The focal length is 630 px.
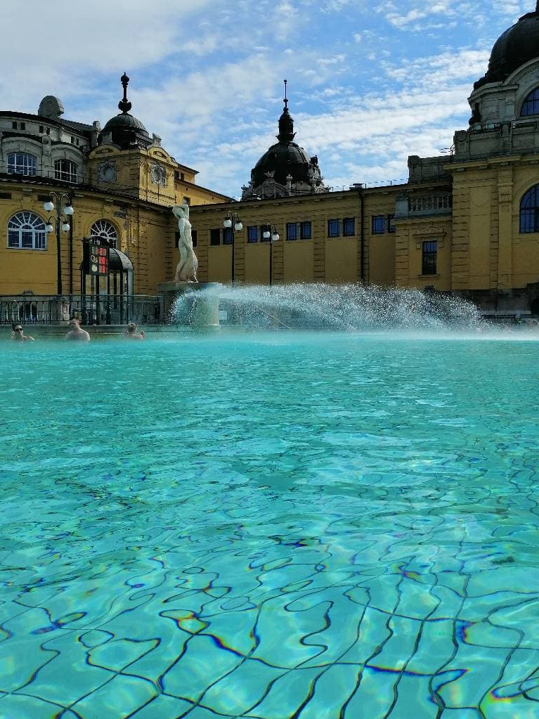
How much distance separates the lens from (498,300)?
3738 centimetres

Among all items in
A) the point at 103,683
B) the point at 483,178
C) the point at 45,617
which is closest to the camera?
the point at 103,683

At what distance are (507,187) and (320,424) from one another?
35.2 meters

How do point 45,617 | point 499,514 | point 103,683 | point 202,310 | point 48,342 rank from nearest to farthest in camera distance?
point 103,683, point 45,617, point 499,514, point 48,342, point 202,310

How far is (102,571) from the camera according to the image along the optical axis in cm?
313

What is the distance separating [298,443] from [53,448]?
2.17m

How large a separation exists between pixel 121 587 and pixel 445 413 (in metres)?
4.93

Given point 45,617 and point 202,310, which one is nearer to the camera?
point 45,617

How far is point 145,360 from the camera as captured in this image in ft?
48.0

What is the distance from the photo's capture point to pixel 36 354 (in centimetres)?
1669

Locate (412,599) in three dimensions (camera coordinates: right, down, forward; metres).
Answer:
(0.63, 1.06, 2.83)

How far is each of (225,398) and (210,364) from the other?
16.7ft

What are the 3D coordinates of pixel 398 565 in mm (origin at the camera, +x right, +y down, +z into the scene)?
(637, 1019, 3147)

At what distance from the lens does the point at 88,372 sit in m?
12.1

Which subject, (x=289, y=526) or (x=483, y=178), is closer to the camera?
(x=289, y=526)

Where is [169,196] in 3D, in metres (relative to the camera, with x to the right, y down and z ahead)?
(-8.61, -13.97, 53.74)

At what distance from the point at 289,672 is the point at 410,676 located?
1.41 ft

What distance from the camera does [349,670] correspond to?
230 cm

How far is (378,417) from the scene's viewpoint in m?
6.90

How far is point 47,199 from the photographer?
42440mm

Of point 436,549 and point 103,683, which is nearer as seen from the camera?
point 103,683

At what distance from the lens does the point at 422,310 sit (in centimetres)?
3810

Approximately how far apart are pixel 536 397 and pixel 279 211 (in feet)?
139
